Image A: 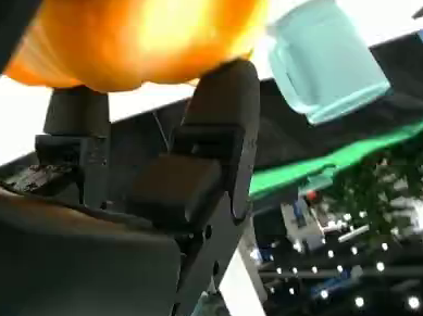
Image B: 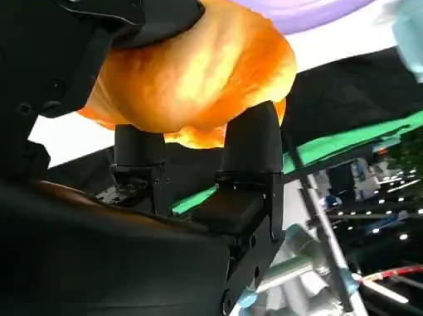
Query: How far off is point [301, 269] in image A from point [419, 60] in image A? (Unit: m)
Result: The direct distance between point [419, 60] in image A and point [301, 269] in image A works out to 4.04 metres.
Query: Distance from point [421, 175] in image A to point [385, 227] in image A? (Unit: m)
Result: The Euclidean distance from point [385, 227] in image A to point [421, 175] in image A measures 0.56 metres.
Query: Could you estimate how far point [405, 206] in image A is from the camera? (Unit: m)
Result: Looking through the camera, point [405, 206] in image A is about 3.86 metres away.
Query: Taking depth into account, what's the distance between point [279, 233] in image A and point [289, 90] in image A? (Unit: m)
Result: Going straight from point [279, 233] in image A to point [289, 90] in image A covers 3.29 metres.
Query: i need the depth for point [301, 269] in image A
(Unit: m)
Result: By my estimate, point [301, 269] in image A is 4.67 metres from the camera.
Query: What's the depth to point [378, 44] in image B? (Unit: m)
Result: The camera is separated from point [378, 44] in image B by 0.49 metres.
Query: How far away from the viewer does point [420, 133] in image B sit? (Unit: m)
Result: Point [420, 133] in image B appears at a camera distance of 3.55 metres.
